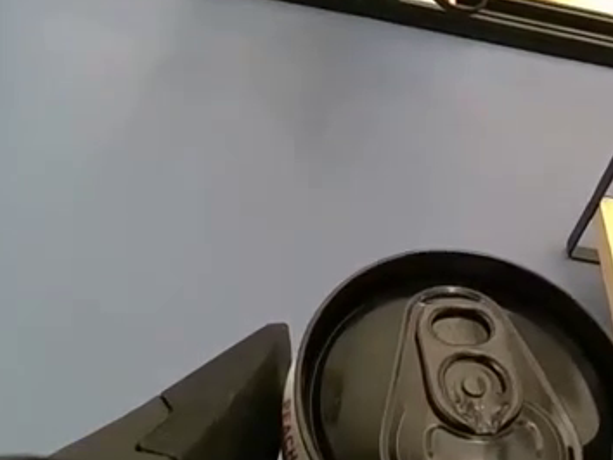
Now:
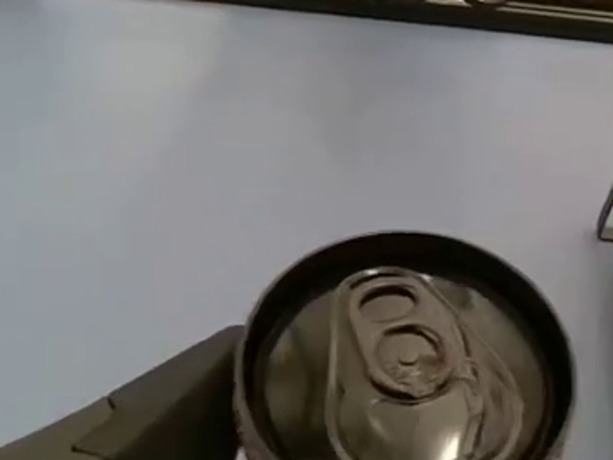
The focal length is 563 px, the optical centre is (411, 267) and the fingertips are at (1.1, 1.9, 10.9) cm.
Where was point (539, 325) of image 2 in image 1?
[605, 372]
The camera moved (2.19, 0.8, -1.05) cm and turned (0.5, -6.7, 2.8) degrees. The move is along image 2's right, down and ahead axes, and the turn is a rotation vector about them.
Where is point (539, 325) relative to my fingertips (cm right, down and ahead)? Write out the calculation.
Same point in image 1: (605, 372)
Lens distortion: small
Corrected for the turn = (605, 372) rotated by (-0.5, 6.7, -2.8) degrees = (688, 371)
Shift in x = 688 - 539 = 149 px
Pixels from centre = 688 - 411 = 277 px
Depth = (focal length × move right - pixels from centre × move ahead) / shift = (563 × 2.19 - 277 × (-1.05)) / 149 = (1232.97 - (-290.85)) / 149 = 1523.82 / 149 = 10.2 cm
Right of the camera = (x - centre x) × depth / focal length = (539 - 411) × 10.2 / 563 = 2.3 cm
Down from the camera = (y - centre y) × depth / focal length = (325 - 267) × 10.2 / 563 = 1.1 cm
From the fingertips = (right, down, depth) - fingertips = (2.3, 1.1, 10.2) - (1.1, 1.9, 10.9) = (1.2, -0.8, -0.7) cm
Is that point where the fingertips would close? yes
